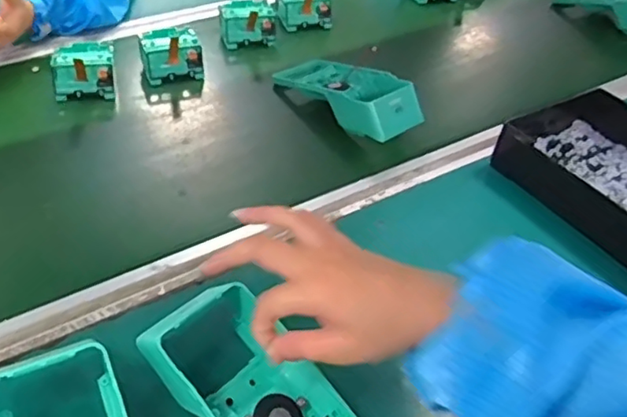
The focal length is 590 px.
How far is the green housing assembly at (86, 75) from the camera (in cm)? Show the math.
Edges: (51, 71), (114, 71)
True span ≈ 7.9 cm
Span in pixels = 114 - 51 = 63 px
Depth = focal length × true span / span in pixels = 590 × 7.9 / 63 = 74.0 cm
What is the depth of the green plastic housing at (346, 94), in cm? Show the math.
Edges: (273, 76), (423, 119)
True span ≈ 19.0 cm
Span in pixels = √((423 - 273)² + (119 - 76)²) = 156 px
Depth = focal length × true span / span in pixels = 590 × 19.0 / 156 = 71.9 cm
